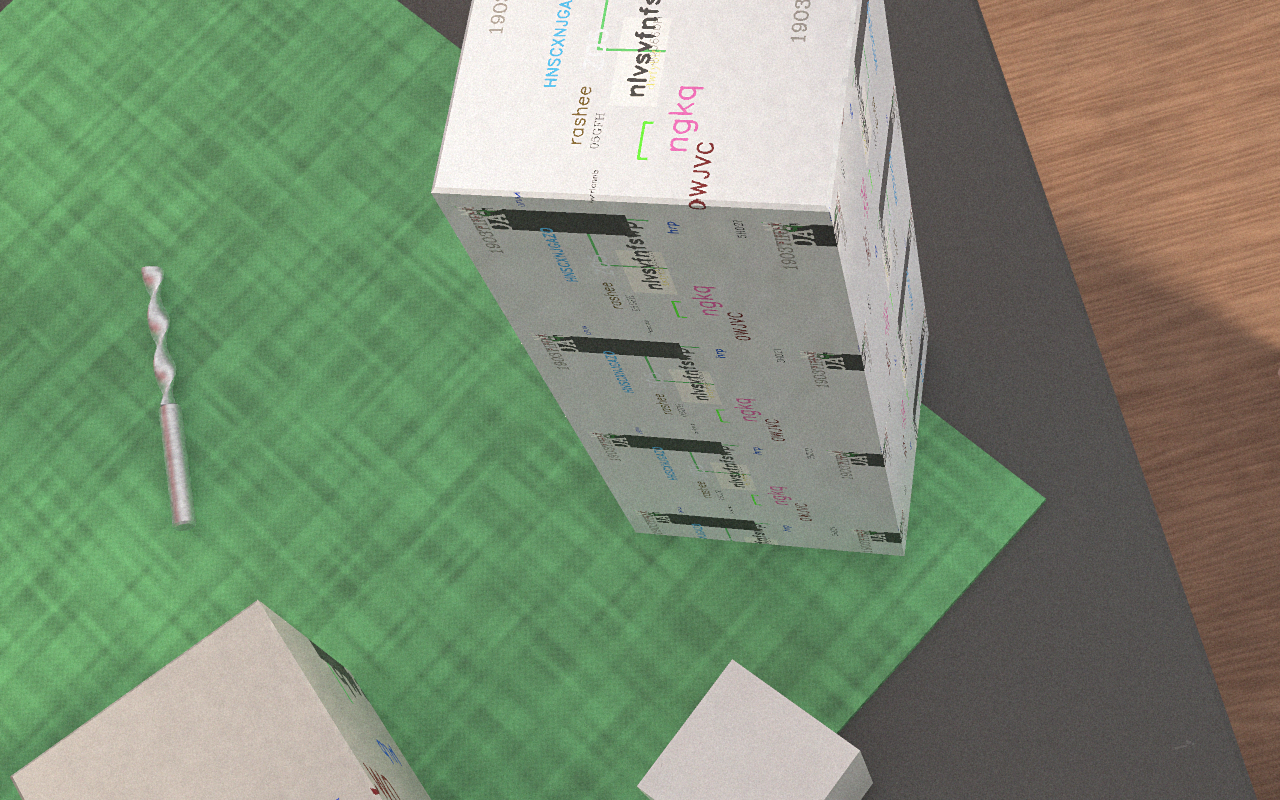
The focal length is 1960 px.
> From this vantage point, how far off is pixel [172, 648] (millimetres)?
539 millimetres
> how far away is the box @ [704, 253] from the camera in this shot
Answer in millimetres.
357 millimetres
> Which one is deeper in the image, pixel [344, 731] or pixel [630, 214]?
pixel [344, 731]
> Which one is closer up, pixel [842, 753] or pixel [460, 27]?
pixel [842, 753]
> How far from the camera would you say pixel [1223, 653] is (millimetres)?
1262 millimetres
